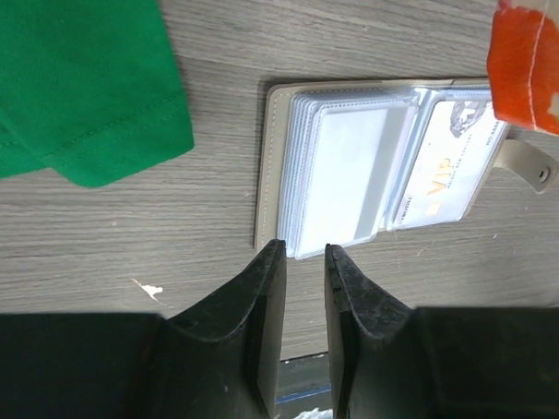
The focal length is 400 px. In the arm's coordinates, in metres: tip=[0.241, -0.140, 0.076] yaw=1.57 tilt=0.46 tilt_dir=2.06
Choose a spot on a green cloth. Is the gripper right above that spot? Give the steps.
Green cloth: at (50, 87)
Where the gripper would land: (253, 163)
Error right in the image ≈ -0.069 m
Error up in the image ≈ 0.056 m
Image right, in the arm's axes = (cos(yaw), sin(yaw)) = (cos(1.57), sin(1.57)) = (0.001, 1.000)
Image up, in the arm's axes = (-sin(yaw), cos(yaw)) = (-1.000, 0.001)
Move = error right * image right + error up * image up = -0.069 * (0.001, 1.000) + 0.056 * (-1.000, 0.001) = (-0.056, -0.069) m
Target = tip + move = (0.241, -0.140) + (-0.056, -0.069) = (0.185, -0.209) m
Length of the move = sqrt((-0.056)^2 + (-0.069)^2) = 0.089 m
Lined up (within 0.02 m)? 0.089 >= 0.02, so no
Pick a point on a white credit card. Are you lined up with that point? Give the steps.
White credit card: at (466, 133)
Where the gripper would land: (253, 163)
Error right in the image ≈ 0.121 m
Error up in the image ≈ -0.003 m
Image right, in the arm's axes = (cos(yaw), sin(yaw)) = (cos(1.57), sin(1.57)) = (0.001, 1.000)
Image up, in the arm's axes = (-sin(yaw), cos(yaw)) = (-1.000, 0.001)
Move = error right * image right + error up * image up = 0.121 * (0.001, 1.000) + (-0.003) * (-1.000, 0.001) = (0.003, 0.121) m
Target = tip + move = (0.241, -0.140) + (0.003, 0.121) = (0.244, -0.019) m
Length of the move = sqrt(0.003^2 + 0.121^2) = 0.121 m
Lined up (within 0.02 m)? 0.121 >= 0.02, so no
